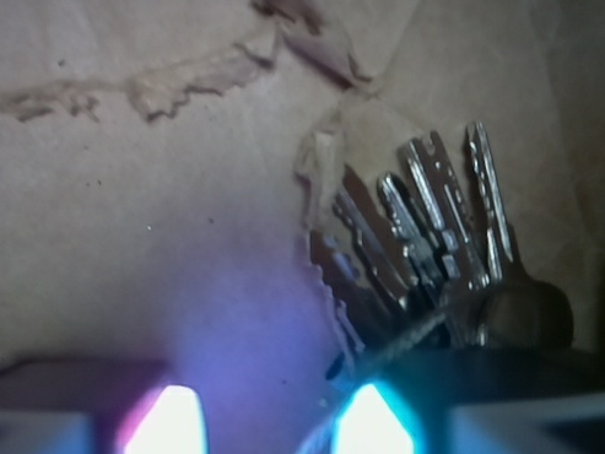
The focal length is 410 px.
<question>Tell me the distance from the camera to pixel (177, 257).</question>
<answer>approx. 0.063 m</answer>
<question>Give me the depth of pixel (227, 449).</question>
<answer>approx. 0.067 m</answer>
<question>Tell me the distance from the viewpoint to the silver keys at (426, 250).</question>
<answer>approx. 0.072 m</answer>
<question>In this picture, how far from the camera is pixel (392, 239)?</question>
<answer>approx. 0.071 m</answer>
<question>Determine the distance from pixel (490, 160) to the silver keys at (426, 250).</question>
<answer>approx. 0.022 m</answer>
<question>What is the depth value of pixel (490, 160)?</question>
<answer>approx. 0.079 m</answer>
<question>How far does pixel (336, 1) lie from the point of view of this shot?</question>
<answer>approx. 0.068 m</answer>
<question>Can you tell how far pixel (160, 111) is from the camera?</question>
<answer>approx. 0.061 m</answer>
